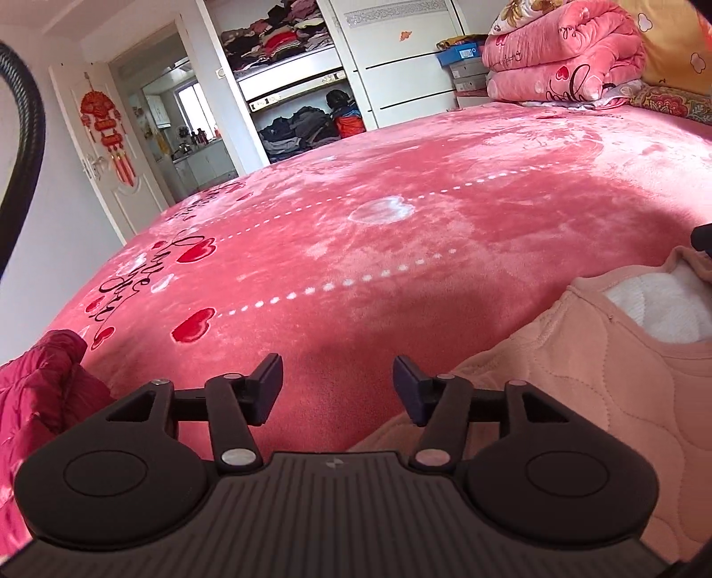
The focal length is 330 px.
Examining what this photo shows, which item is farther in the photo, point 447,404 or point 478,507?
point 447,404

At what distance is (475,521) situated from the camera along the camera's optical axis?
1.64 inches

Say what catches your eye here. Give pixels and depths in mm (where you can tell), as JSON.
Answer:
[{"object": "open wardrobe", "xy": [289, 80], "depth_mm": 1740}, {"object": "pink bedspread", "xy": [401, 249]}, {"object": "crimson padded garment", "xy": [40, 391]}, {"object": "peach quilted jacket", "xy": [592, 369]}]

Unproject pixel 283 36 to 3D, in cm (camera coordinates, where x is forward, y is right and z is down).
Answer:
(165.3, -36.4, -156.2)

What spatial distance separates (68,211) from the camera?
1.39 metres

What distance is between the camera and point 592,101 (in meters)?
0.57

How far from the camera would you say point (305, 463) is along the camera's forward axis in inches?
2.34

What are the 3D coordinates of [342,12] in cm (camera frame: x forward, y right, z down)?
(151.2, 0.7, -163.7)

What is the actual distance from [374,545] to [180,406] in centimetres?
7.5

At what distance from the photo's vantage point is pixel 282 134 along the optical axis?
1.97 meters

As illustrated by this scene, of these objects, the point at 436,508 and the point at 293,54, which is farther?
the point at 293,54

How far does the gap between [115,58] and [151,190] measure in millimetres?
1252

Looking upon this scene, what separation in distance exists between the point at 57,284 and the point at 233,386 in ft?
5.96

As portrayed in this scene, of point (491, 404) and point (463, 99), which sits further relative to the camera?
point (463, 99)

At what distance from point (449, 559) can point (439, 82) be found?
223.6cm

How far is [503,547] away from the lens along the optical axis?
0.04 meters

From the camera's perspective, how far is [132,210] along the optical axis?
1910 millimetres

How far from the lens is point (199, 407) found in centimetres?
9.1
